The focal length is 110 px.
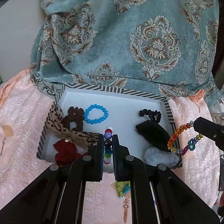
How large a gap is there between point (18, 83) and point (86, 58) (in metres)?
0.305

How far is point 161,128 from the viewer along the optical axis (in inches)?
9.11

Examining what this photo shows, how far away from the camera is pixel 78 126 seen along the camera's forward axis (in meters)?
0.244

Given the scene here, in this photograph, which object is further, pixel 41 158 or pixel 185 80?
pixel 185 80

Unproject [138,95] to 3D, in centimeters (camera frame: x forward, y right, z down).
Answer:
(32.3, 8.4, -5.1)

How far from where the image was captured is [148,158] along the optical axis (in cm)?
20.6

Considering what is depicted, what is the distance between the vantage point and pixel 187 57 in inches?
11.77

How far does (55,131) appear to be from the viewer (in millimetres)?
208

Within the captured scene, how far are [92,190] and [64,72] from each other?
0.382 metres

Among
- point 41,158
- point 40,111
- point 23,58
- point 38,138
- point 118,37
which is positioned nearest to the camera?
point 41,158

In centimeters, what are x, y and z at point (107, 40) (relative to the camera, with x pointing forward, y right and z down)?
(29.6, -1.2, -23.7)

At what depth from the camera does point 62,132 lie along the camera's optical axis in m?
0.215

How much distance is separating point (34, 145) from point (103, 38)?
1.218 feet

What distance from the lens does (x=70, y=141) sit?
0.704 ft

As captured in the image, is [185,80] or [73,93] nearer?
[73,93]

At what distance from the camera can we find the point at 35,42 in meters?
0.240

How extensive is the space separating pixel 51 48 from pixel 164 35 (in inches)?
15.81
